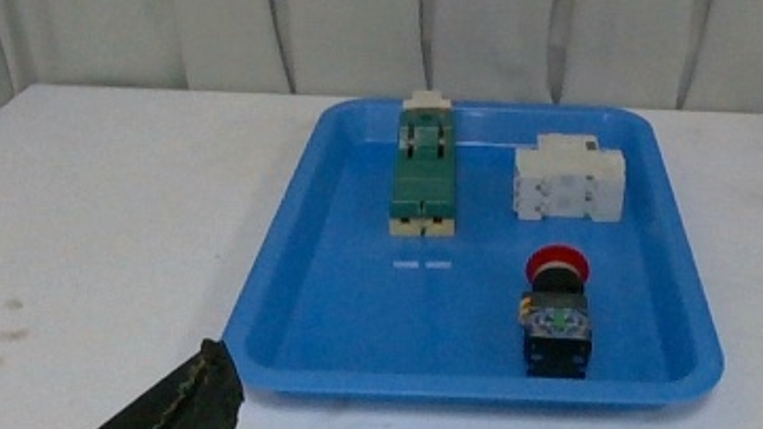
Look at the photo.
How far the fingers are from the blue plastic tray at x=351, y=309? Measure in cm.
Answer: roughly 43.0 cm
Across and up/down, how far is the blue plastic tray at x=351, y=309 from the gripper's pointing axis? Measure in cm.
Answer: left by 9.3 cm / down by 25.8 cm
